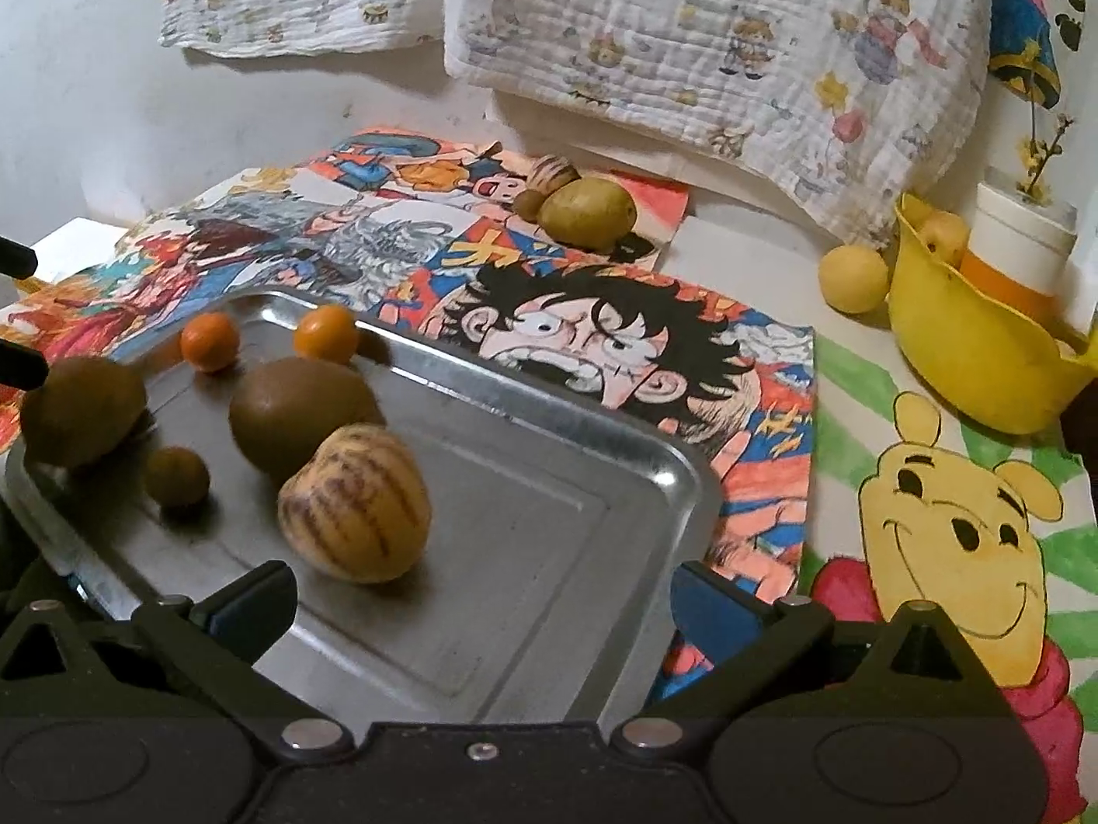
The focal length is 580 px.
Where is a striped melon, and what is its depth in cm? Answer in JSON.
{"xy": [353, 513], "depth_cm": 17.9}
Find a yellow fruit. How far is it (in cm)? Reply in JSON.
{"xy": [854, 278], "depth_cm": 36.7}
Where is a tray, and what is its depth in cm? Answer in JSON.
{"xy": [535, 611], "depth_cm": 20.6}
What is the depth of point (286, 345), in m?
0.320
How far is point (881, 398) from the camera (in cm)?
31.9
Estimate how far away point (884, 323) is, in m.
0.391
